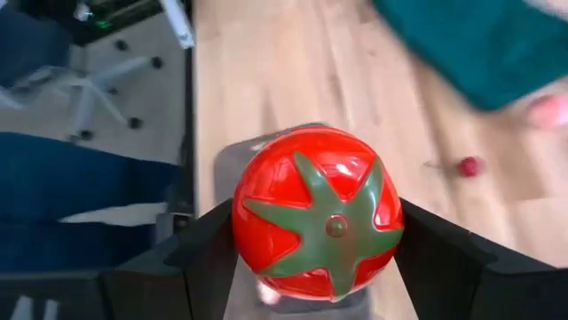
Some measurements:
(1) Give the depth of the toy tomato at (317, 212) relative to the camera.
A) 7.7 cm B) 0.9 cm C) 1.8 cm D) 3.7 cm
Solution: A
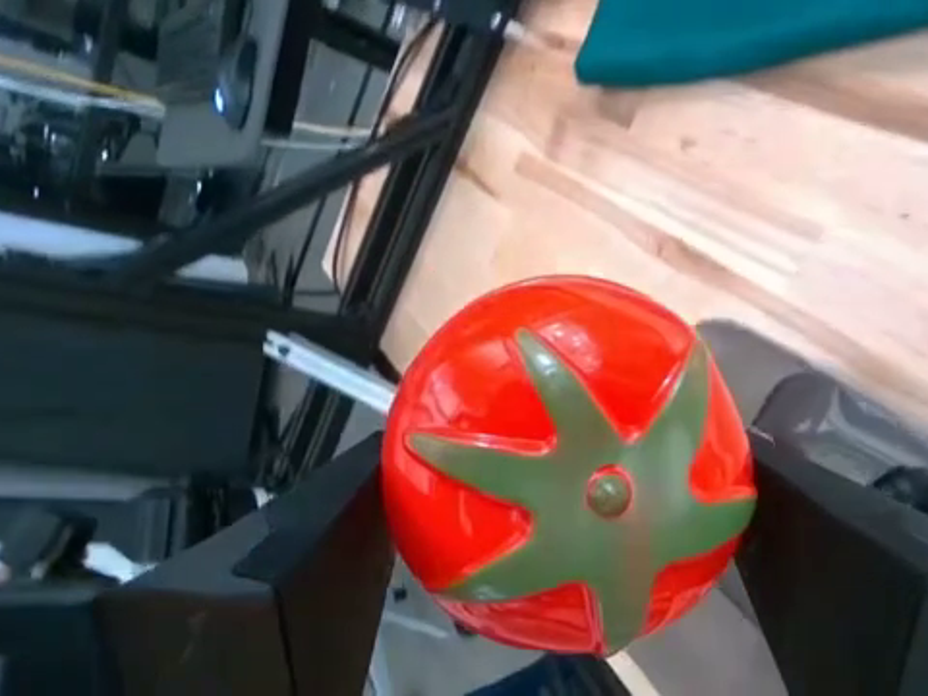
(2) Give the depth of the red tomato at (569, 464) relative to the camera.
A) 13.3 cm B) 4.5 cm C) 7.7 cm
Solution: C
